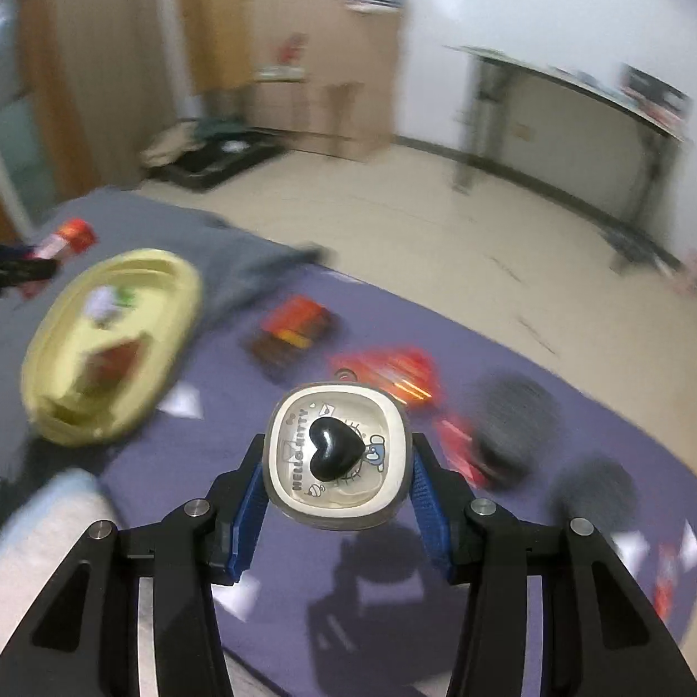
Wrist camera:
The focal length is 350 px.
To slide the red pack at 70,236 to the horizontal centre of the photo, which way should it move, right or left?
right
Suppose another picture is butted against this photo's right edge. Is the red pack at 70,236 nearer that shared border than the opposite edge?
no
